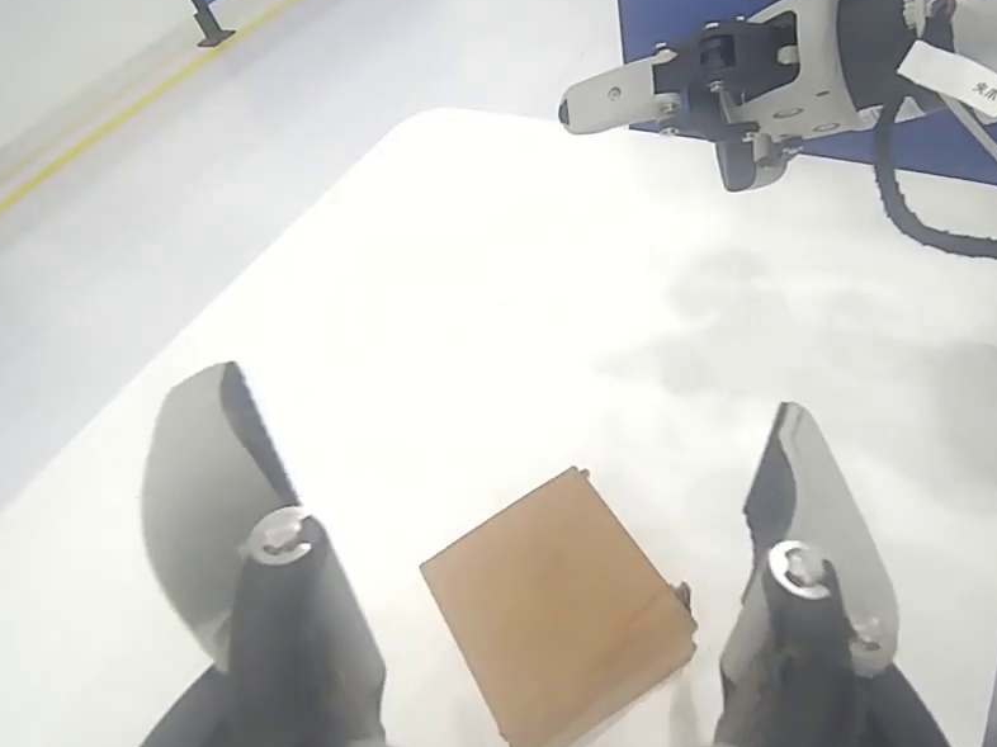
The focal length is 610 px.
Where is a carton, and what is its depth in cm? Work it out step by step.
Pixel: (557, 613)
Edges: (471, 672), (646, 557)
Size in the image = sqrt((646 - 471)^2 + (672 - 557)^2) = 209 px
Actual size: about 7.7 cm
Depth = focal length * actual size / size in the image = 610 * 7.7 / 209 = 22.5 cm
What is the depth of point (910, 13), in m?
0.21
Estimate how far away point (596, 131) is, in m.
0.27
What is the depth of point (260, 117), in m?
2.25
